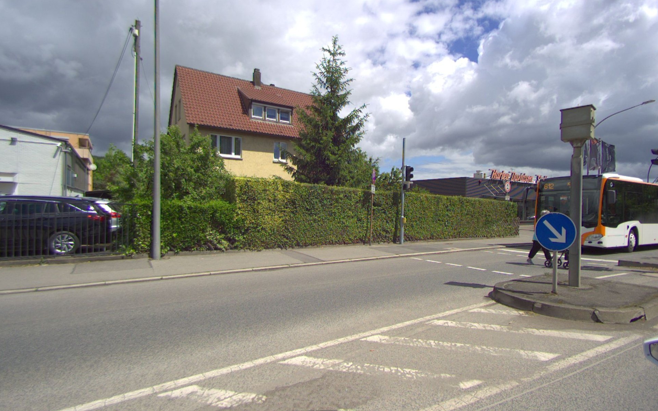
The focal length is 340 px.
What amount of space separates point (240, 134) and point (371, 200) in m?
13.5

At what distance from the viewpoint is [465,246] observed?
13215 millimetres

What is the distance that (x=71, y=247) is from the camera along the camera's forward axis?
27.2 feet

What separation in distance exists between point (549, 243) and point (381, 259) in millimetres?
5054

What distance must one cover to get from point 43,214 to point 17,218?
0.73 m

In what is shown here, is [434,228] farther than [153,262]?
Yes

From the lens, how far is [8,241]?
25.4ft

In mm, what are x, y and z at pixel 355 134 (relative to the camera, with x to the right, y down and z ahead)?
(1251, -3189, 15902)

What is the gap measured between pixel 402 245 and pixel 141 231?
28.8 feet

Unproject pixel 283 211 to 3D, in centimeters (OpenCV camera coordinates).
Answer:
(-149, 19, 1110)

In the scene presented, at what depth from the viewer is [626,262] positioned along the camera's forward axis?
9.33 m

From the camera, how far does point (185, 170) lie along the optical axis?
31.5 feet

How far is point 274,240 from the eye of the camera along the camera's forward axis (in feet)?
36.3

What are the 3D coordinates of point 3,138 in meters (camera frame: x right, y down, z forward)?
(-21.64, -4.28, 22.71)

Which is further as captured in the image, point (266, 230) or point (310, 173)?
point (310, 173)

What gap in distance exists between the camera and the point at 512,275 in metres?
7.58

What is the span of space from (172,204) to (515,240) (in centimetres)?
1485

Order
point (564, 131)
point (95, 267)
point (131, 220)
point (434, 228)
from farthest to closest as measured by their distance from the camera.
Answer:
point (434, 228) → point (131, 220) → point (95, 267) → point (564, 131)

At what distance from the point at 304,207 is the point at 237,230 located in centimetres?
243

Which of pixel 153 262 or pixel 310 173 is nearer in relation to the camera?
pixel 153 262

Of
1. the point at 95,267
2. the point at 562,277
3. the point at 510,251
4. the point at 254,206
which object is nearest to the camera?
the point at 562,277

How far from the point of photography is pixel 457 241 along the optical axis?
14.5 m

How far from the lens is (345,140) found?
623 inches
